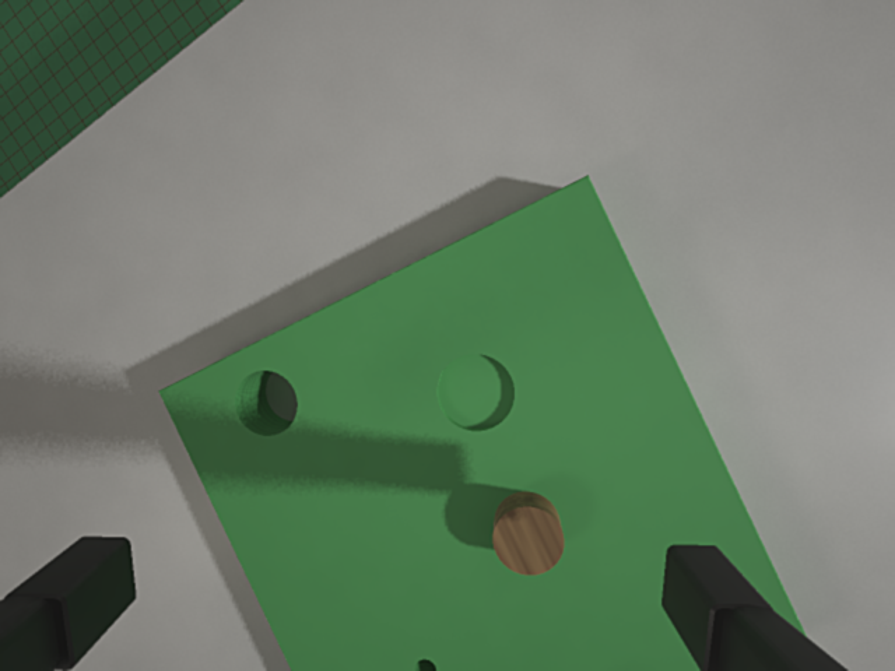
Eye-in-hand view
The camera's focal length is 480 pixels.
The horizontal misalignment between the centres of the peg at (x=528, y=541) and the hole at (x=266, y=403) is 89 millimeters.
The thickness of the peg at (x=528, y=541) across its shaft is 20 millimeters.
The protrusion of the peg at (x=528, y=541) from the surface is 11 millimeters.
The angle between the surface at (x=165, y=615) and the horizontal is 0°.
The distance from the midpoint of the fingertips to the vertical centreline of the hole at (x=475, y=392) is 32 millimeters.
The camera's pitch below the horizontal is 82°.
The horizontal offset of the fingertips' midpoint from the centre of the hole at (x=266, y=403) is 59 millimeters.
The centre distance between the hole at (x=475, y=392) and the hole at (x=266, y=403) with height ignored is 67 millimeters.
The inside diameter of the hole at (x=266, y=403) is 21 millimeters.
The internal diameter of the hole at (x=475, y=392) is 23 millimeters.
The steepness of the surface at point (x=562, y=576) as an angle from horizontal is 0°.
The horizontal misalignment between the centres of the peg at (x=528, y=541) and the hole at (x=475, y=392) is 42 millimeters.
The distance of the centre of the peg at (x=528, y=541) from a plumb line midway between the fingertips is 30 millimeters.
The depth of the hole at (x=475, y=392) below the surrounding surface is 3 millimeters.
